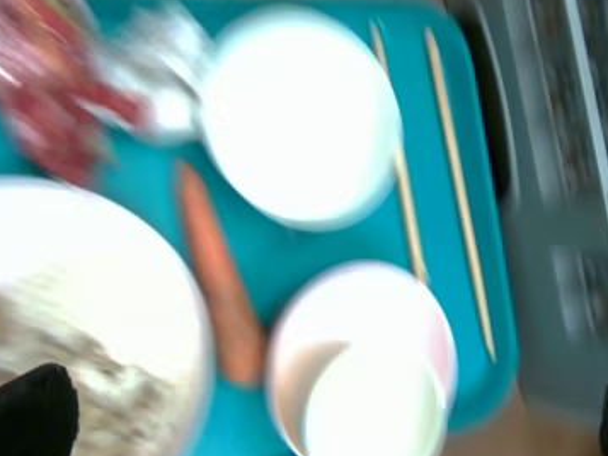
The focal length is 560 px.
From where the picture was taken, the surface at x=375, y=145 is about 0.33 metres away.
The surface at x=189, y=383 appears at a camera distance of 0.31 metres.
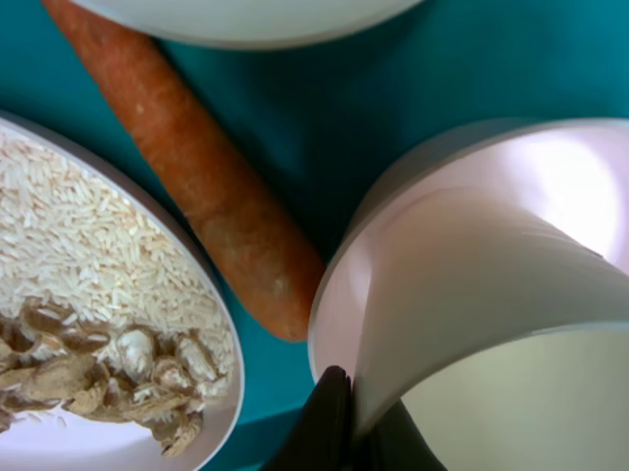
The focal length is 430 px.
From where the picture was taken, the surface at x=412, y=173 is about 0.13 metres away.
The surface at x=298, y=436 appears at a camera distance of 0.06 metres.
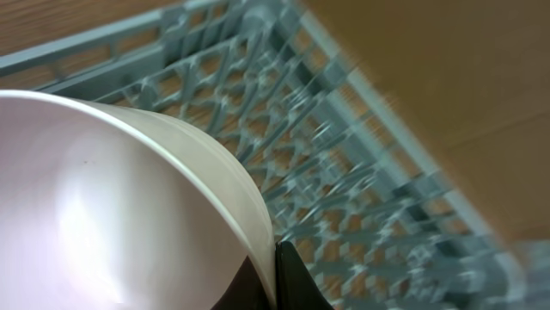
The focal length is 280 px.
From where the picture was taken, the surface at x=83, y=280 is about 0.12 metres away.
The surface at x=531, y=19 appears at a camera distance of 0.32 metres.
